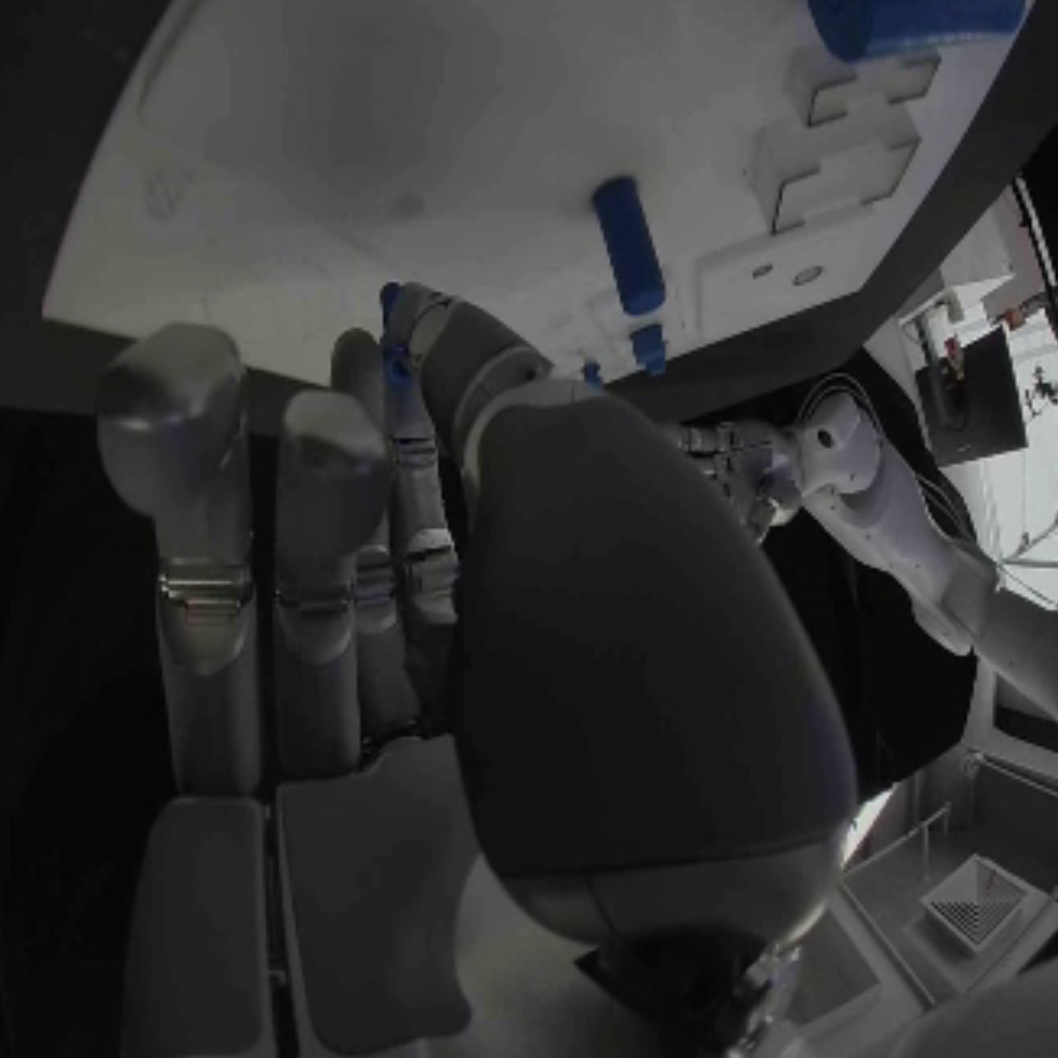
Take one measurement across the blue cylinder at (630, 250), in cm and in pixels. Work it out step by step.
Real span ≈ 3.8 cm
Opposite edges: (611, 180), (648, 311)
Apparent span = √((648 - 611)² + (311 - 180)²) = 136 px
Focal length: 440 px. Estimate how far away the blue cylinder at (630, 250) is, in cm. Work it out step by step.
Depth = focal length · real span / apparent span = 440 · 3.8 / 136 = 12.3 cm
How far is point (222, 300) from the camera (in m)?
0.150
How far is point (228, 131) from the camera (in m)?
0.078
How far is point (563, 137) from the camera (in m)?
0.112
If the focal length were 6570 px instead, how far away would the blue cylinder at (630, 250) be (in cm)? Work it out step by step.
Depth = focal length · real span / apparent span = 6570 · 3.8 / 136 = 183.6 cm
